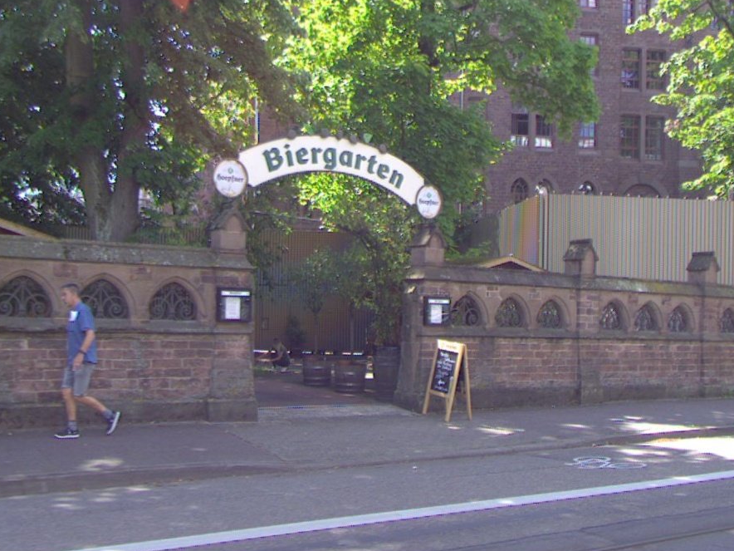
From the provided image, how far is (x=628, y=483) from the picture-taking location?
796 cm

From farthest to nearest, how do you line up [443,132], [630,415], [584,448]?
[443,132], [630,415], [584,448]

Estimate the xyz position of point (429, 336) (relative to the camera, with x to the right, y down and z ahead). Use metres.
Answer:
(0.98, 0.95, 13.12)

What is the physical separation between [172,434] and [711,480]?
5784mm

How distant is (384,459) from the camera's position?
364 inches

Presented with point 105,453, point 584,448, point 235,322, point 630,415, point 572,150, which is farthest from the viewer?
point 572,150

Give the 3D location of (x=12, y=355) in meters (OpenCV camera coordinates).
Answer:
(-4.29, 0.93, 9.61)

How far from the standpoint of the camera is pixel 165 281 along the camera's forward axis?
11.0m

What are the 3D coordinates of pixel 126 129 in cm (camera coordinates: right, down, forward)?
(-383, -223, 1292)

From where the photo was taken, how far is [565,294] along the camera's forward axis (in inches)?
590

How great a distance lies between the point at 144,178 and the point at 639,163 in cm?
3615

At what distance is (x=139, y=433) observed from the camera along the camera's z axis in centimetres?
928

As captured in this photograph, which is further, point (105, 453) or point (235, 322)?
point (235, 322)

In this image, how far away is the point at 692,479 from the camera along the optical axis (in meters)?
8.24

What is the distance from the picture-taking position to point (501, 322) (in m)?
14.2

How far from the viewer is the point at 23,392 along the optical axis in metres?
9.68

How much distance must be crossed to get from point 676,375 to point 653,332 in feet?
3.65

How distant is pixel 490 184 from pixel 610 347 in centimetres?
2627

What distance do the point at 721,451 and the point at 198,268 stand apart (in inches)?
274

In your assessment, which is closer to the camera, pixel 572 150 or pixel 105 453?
pixel 105 453

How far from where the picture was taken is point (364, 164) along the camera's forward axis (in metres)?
12.7

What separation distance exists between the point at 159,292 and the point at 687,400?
9.84m

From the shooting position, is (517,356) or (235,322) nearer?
(235,322)
